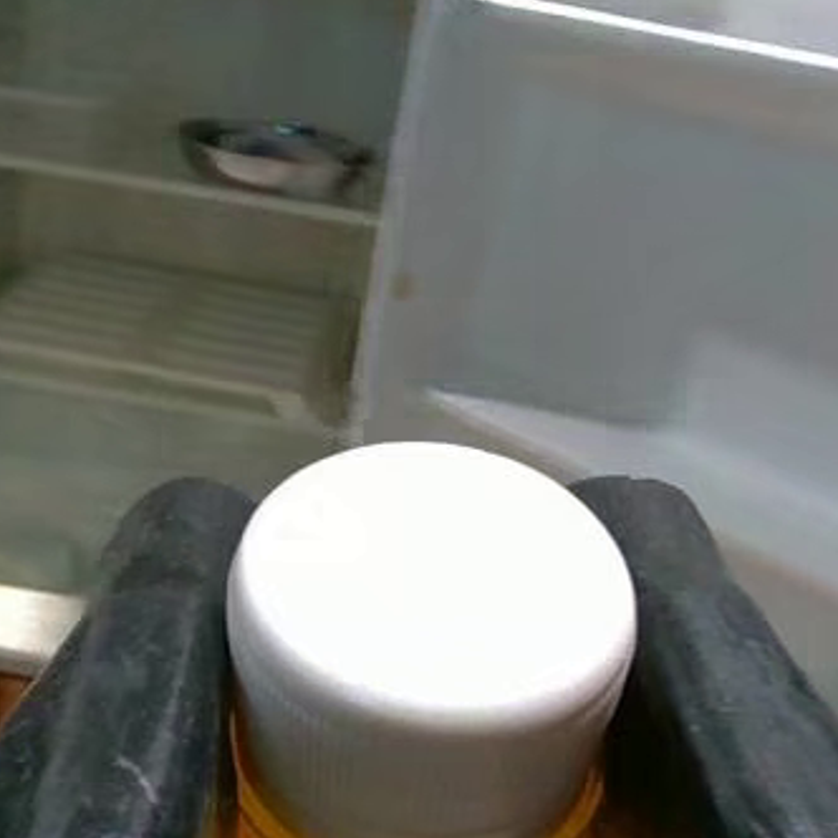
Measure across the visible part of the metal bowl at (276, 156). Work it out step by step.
Actual size ≈ 14.4 cm
Edge pixels: (180, 143), (362, 169)
Size in the image = √((362 − 180)² + (169 − 143)²) = 184 px
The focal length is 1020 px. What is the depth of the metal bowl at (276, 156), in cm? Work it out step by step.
Depth = focal length × actual size / size in the image = 1020 × 14.4 / 184 = 79.8 cm
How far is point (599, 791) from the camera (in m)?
0.076
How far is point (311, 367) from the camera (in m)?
0.885
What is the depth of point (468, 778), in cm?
6.4
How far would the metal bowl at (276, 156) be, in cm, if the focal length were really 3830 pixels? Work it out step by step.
Depth = focal length × actual size / size in the image = 3830 × 14.4 / 184 = 299.7 cm
